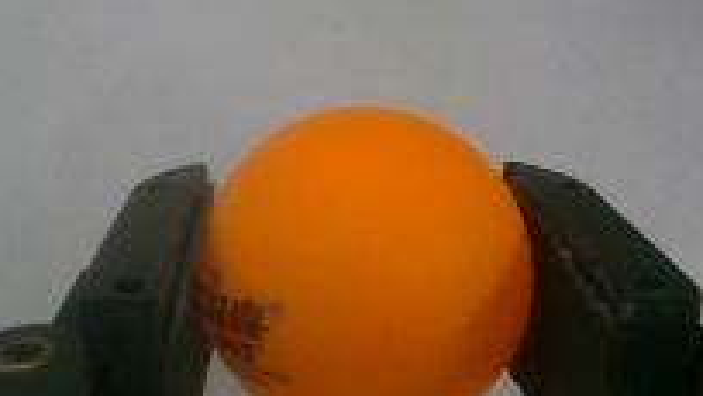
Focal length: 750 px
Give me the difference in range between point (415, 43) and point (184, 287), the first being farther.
approx. 120 millimetres
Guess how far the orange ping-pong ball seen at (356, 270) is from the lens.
approx. 63 millimetres
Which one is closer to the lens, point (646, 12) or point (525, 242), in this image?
point (525, 242)
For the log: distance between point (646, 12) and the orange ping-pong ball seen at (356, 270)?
approx. 204 millimetres
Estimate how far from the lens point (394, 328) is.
approx. 64 millimetres
